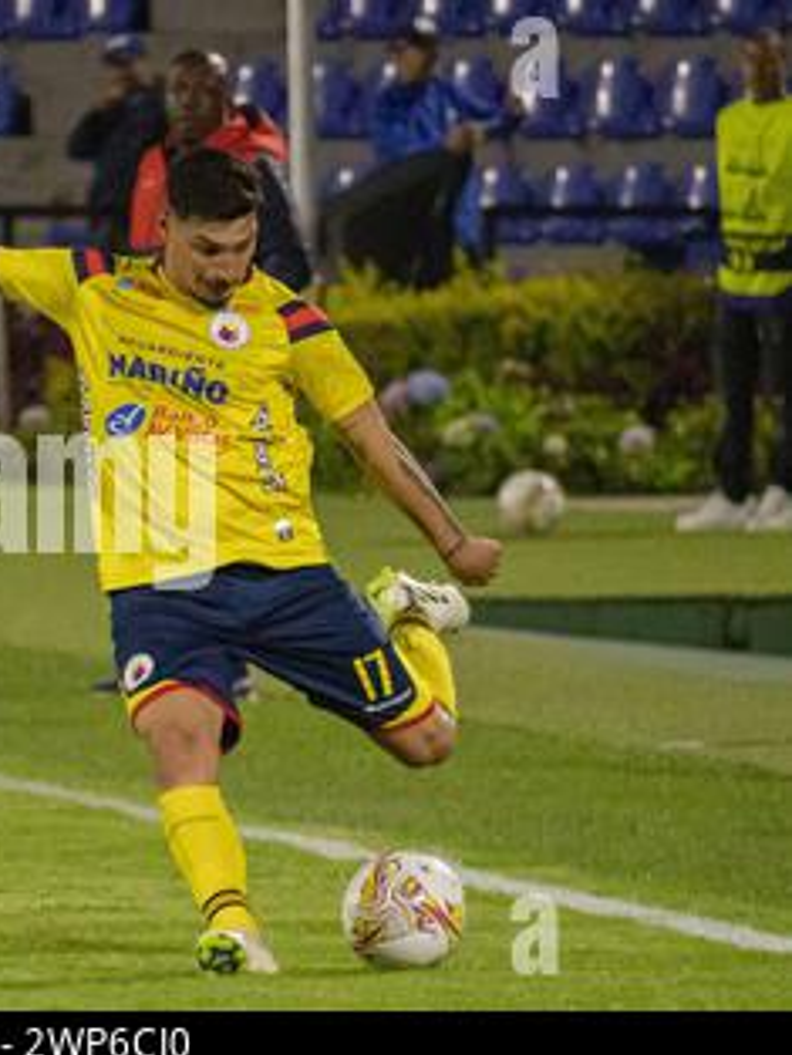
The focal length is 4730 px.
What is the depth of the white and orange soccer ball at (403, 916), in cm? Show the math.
Edge pixels: (341, 909), (465, 909)
Real span ≈ 27.8 cm
Apparent span = 465 - 341 = 124 px
Distance = focal length · real span / apparent span = 4730 · 27.8 / 124 = 1060.4 cm
